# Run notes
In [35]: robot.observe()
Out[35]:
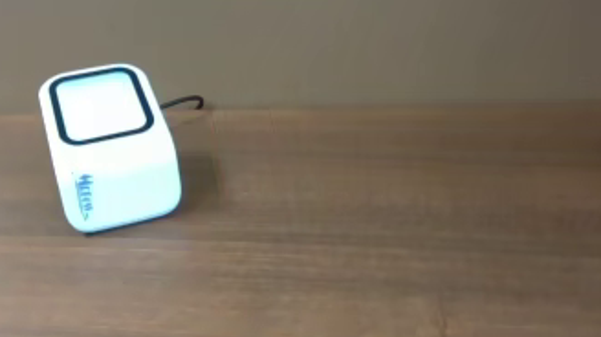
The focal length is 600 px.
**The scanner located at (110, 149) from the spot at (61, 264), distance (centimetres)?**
roughly 8.8 cm

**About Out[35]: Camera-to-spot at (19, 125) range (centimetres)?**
roughly 59.8 cm

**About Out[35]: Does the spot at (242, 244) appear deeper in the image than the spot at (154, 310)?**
yes

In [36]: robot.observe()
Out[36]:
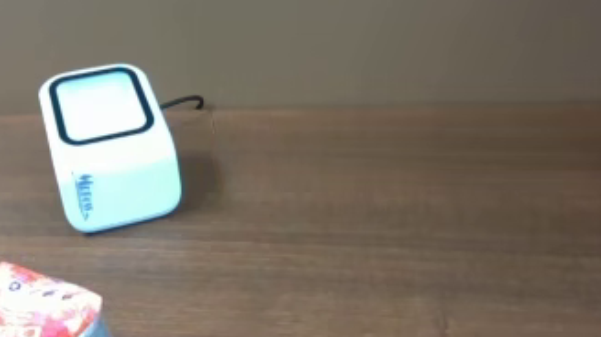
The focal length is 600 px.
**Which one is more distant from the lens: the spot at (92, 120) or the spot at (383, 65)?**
the spot at (383, 65)

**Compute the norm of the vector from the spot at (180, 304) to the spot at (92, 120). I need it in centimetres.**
roughly 16.2 cm

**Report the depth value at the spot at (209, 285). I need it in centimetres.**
roughly 37.6 cm

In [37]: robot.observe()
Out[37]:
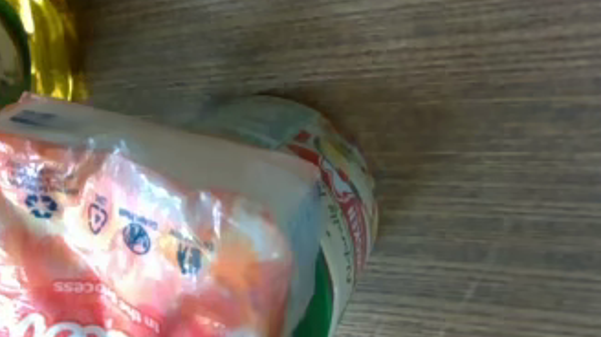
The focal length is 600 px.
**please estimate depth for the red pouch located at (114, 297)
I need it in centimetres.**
roughly 8.2 cm

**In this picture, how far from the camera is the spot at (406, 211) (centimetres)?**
roughly 18.0 cm

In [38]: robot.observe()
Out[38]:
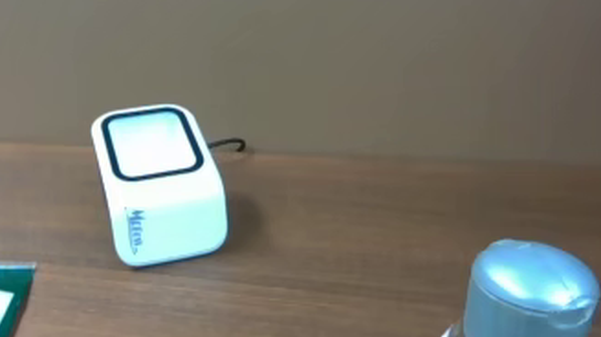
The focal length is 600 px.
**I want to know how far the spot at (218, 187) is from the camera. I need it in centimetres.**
roughly 44.4 cm

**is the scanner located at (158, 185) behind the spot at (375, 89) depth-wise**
no

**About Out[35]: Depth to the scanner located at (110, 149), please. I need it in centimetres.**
roughly 41.2 cm

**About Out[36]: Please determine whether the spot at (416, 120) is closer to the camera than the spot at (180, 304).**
no

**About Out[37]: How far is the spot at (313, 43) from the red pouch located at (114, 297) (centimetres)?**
roughly 11.0 cm

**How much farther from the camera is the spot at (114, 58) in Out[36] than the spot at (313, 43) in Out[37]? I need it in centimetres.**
42.2 cm

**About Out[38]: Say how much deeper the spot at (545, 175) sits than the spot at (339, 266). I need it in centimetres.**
roughly 14.5 cm

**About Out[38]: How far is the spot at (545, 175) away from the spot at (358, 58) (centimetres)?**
roughly 20.4 cm

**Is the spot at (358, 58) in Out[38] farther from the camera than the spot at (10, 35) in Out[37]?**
yes

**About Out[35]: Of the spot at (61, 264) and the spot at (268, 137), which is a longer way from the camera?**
the spot at (268, 137)

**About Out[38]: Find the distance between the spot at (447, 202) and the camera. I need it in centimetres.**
roughly 54.0 cm

